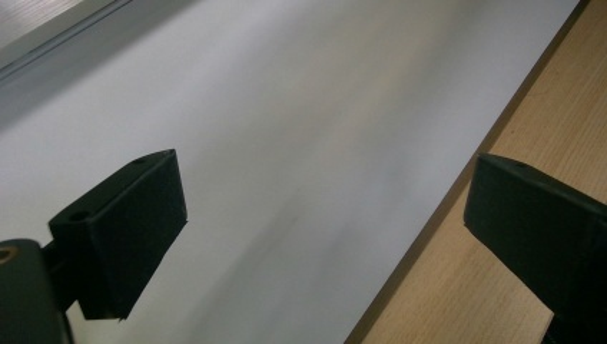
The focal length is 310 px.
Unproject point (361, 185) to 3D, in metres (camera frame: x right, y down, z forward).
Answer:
(0.027, 0.006, 0.144)

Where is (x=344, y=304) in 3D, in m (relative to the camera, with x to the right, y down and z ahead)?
(0.016, 0.051, 0.120)

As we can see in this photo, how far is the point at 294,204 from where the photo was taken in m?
0.142

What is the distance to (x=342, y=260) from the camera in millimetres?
128

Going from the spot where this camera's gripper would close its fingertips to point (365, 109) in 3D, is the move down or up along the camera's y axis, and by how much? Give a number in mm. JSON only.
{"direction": "up", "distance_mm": 35}

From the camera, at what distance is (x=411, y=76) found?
6.90 inches

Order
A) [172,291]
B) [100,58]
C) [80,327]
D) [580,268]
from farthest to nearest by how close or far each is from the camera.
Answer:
[100,58], [172,291], [80,327], [580,268]

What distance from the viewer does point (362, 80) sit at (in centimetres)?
17.6

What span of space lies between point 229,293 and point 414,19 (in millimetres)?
193

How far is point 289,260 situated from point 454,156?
92 millimetres

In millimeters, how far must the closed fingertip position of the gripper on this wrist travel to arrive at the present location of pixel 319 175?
37

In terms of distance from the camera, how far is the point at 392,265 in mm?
126

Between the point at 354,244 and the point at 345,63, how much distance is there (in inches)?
4.24

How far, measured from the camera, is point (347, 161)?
151 mm

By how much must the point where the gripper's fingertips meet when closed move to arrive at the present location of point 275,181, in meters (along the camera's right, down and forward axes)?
(-0.023, 0.002, 0.036)

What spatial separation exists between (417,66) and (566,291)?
0.142 metres

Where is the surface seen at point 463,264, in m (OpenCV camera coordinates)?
(0.071, 0.041, 0.138)

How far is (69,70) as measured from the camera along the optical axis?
194 millimetres

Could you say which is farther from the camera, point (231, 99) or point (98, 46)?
point (98, 46)

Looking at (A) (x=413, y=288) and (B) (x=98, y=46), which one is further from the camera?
(B) (x=98, y=46)

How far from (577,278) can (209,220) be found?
0.125 meters

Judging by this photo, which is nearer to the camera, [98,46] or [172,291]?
[172,291]

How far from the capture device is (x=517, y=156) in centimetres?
16.3

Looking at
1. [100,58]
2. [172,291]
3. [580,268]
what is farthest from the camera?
[100,58]

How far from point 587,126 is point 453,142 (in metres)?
0.082

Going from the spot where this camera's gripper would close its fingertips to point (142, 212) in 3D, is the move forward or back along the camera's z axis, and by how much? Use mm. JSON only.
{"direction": "back", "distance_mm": 35}

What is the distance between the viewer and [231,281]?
126 millimetres
